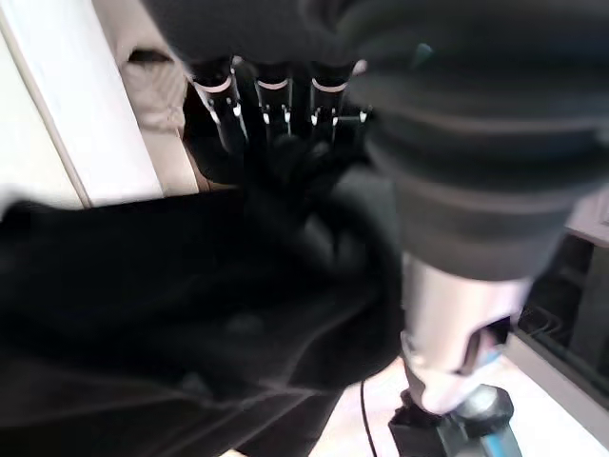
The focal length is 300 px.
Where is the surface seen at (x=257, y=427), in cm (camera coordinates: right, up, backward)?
(-3.3, -11.4, -18.6)

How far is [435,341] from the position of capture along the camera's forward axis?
106mm

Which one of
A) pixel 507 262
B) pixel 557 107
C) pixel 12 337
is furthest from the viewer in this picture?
pixel 12 337

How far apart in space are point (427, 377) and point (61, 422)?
173 millimetres

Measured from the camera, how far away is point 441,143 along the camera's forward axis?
2.40 inches

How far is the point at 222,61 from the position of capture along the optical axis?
98 mm

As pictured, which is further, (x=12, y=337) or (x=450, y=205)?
(x=12, y=337)

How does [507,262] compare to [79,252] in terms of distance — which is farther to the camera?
[79,252]

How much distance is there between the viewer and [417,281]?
0.310 feet

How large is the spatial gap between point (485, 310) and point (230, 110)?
0.121 m

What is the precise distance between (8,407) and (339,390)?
0.128 m

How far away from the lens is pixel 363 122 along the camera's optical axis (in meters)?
0.135

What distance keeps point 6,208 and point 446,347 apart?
0.176 meters

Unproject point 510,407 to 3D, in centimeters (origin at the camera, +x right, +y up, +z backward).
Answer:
(17.2, -14.1, -25.8)

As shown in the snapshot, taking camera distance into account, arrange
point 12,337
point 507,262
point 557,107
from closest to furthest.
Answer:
point 557,107 → point 507,262 → point 12,337

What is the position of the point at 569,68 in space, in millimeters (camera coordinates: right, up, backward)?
(40, 27, -45)

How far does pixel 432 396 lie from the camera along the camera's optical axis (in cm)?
13.7

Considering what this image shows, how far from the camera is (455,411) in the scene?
0.255m

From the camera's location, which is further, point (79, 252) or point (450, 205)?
point (79, 252)

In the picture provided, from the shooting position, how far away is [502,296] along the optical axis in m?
0.087

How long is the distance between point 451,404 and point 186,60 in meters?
0.173

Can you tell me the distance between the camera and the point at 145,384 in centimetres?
11.7

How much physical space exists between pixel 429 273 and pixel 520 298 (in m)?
0.029
